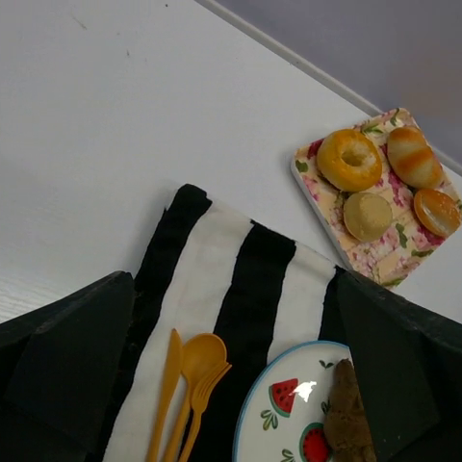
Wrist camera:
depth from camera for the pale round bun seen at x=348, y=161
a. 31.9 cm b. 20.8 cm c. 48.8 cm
c.
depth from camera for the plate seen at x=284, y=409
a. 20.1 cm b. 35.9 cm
b.
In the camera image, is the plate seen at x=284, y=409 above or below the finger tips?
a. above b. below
b.
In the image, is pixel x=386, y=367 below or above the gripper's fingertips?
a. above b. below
b.
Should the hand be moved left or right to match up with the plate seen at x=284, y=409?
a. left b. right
b.
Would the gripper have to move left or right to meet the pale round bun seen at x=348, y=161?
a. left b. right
b.
